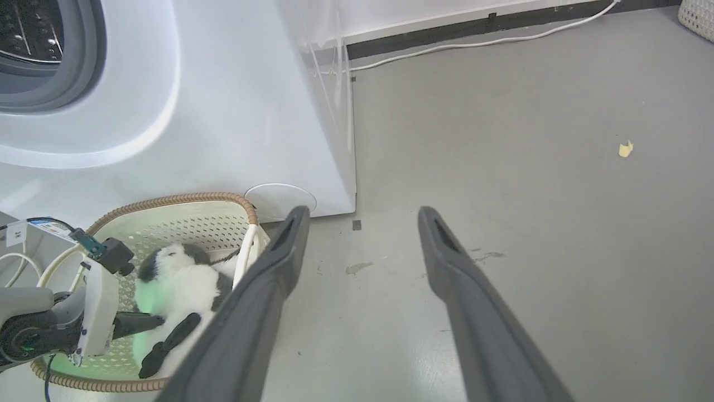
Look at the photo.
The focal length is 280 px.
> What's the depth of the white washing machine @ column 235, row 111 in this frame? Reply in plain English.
Close to 28.7 cm.
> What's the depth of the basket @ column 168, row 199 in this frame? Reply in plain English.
It's roughly 40.5 cm from the lens.
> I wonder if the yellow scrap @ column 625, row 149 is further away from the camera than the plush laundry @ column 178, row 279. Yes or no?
Yes
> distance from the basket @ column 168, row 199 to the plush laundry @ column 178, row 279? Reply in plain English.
About 12.1 cm, straight-line.
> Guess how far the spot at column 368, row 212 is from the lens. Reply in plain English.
Looks like 51.6 cm.
